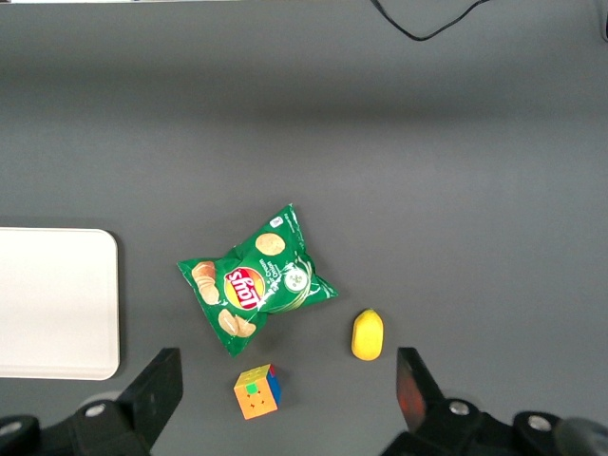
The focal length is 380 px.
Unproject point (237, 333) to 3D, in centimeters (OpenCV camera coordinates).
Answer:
(-10.7, 16.2, 56.1)

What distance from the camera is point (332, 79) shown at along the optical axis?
576 millimetres

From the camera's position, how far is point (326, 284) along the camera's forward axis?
0.570 meters

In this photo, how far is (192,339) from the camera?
0.618 meters

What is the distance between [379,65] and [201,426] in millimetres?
645

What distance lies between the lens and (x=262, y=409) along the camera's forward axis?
0.568 m

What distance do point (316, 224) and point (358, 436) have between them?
14.08 inches

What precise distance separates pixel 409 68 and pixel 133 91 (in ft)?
1.386

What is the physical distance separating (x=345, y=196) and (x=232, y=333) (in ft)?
0.887

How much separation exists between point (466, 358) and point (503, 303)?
0.106 meters

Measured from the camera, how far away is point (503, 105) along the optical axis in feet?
1.891

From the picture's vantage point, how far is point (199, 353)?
619 mm

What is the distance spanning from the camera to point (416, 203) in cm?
59.0

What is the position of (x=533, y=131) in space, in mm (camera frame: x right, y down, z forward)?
(342, -143, 581)

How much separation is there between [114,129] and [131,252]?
19.3 centimetres

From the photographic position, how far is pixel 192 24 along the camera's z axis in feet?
1.871

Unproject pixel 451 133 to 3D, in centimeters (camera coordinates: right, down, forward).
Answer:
(21.8, -14.1, 58.1)

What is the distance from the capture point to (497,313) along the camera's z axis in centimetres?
60.4
